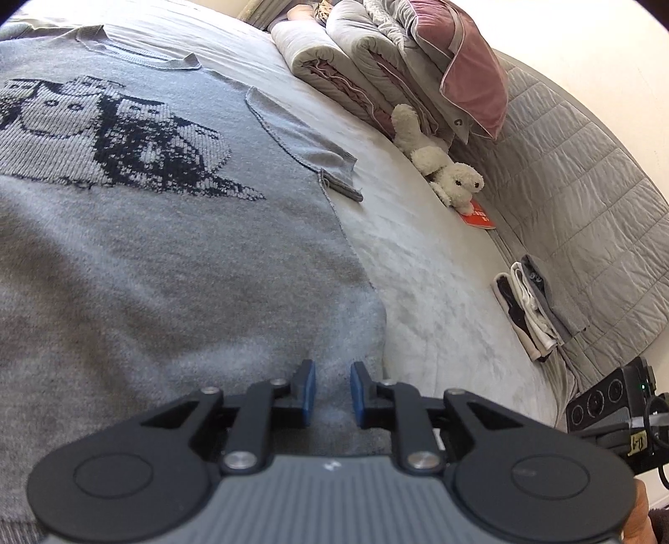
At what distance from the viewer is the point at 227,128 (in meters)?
0.258

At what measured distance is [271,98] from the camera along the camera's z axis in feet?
1.347

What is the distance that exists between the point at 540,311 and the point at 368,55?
721mm

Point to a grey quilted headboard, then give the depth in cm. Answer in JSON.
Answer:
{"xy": [586, 176], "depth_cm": 70.6}

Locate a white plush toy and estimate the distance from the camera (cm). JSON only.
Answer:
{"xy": [439, 163], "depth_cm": 72.2}

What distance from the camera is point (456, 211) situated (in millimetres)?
754

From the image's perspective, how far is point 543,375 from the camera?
19.77 inches

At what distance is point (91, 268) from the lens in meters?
0.105

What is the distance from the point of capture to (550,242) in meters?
0.762

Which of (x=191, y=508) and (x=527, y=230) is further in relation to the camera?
(x=527, y=230)

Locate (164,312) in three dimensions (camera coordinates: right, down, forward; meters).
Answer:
(-0.072, 0.007, 0.121)

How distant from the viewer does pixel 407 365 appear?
0.745ft

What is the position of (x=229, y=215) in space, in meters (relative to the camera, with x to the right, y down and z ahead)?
(-0.066, -0.052, 0.191)

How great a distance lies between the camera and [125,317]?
106 millimetres

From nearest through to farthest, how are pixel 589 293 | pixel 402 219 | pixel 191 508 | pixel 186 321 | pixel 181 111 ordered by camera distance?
1. pixel 191 508
2. pixel 186 321
3. pixel 181 111
4. pixel 402 219
5. pixel 589 293

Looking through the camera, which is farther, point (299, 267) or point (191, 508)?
point (299, 267)

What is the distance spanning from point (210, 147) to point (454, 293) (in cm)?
32.8

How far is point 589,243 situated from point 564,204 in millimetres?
147

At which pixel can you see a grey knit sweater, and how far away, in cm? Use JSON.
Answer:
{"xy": [167, 234], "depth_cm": 14.6}

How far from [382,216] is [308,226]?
176mm

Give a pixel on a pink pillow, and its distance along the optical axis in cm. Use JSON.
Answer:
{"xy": [464, 62], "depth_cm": 55.1}

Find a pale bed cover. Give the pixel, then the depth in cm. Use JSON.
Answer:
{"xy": [439, 275], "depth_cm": 38.9}

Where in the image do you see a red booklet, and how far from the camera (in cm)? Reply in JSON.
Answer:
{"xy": [477, 215], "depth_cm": 80.8}
